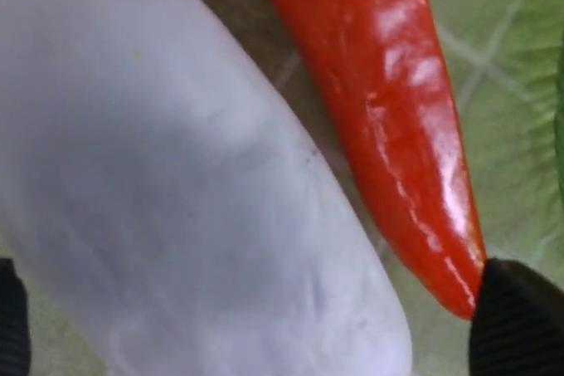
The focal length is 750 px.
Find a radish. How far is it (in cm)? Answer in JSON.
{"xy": [133, 151], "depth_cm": 11.4}
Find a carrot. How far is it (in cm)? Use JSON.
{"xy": [359, 11], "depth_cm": 14.6}
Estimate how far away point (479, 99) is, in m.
0.20
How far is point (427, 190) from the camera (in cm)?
16.6
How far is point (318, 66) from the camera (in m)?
0.15
